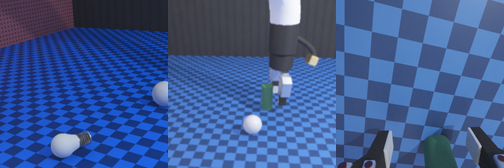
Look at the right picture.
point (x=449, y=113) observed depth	0.127 meters
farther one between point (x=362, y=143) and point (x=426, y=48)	point (x=362, y=143)
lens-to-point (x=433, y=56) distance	0.105 meters
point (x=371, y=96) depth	0.115 meters
